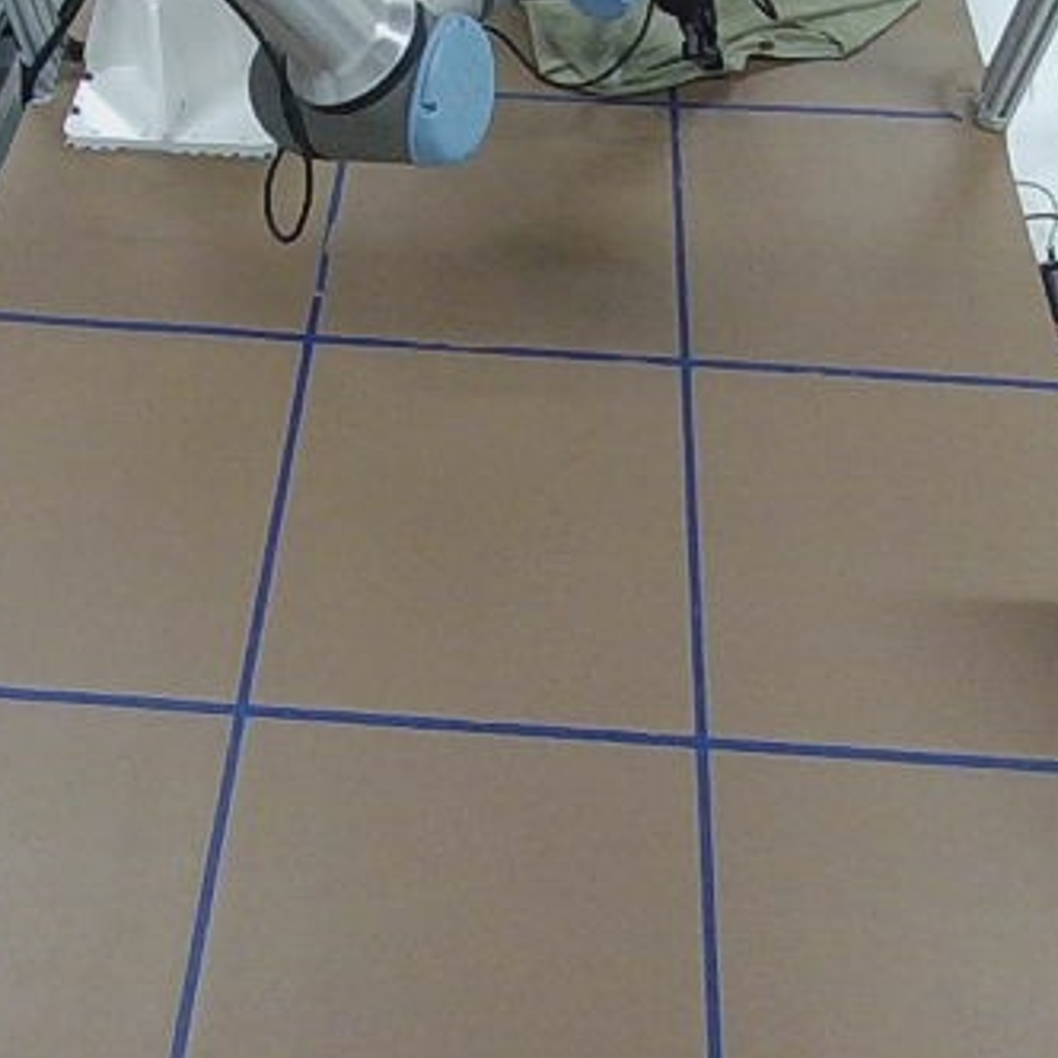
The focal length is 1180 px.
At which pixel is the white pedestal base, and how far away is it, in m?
(180, 78), 1.405 m
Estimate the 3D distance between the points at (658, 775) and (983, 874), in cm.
26.6
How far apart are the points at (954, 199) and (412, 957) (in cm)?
100.7
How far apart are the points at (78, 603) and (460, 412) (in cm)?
40.8
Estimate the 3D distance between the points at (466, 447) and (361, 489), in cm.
11.3
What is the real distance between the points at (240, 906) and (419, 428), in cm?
46.6
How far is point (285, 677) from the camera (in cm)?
103.7
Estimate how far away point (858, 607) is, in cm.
108.0
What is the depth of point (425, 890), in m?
0.937
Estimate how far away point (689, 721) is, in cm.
101.5
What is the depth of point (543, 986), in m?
0.896
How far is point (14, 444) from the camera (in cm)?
118.0
